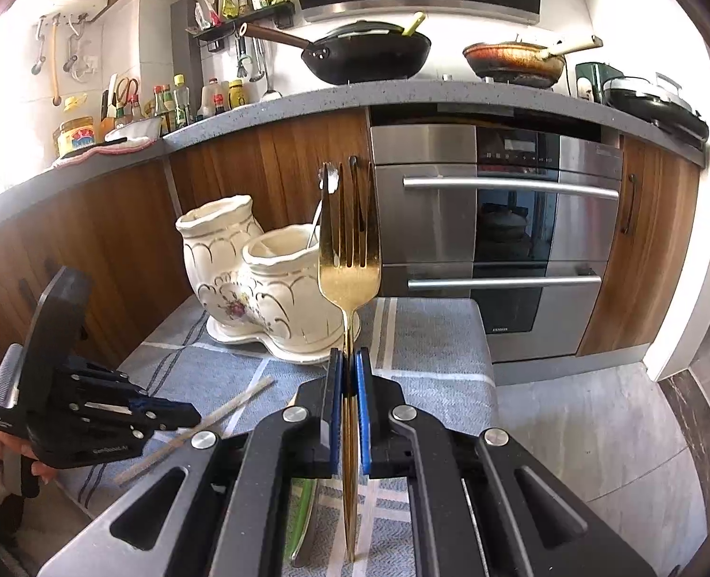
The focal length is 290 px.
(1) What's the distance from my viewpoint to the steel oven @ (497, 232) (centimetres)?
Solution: The camera is 55.4 centimetres from the steel oven @ (497, 232).
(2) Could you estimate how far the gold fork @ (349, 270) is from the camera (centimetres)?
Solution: The depth is 13.7 centimetres.
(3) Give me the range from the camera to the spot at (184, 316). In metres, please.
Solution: 0.377 metres.
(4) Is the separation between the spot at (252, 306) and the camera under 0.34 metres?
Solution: Yes
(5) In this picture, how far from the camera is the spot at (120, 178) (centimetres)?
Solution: It's 41.2 centimetres away.
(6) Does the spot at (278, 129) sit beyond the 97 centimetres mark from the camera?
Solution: No
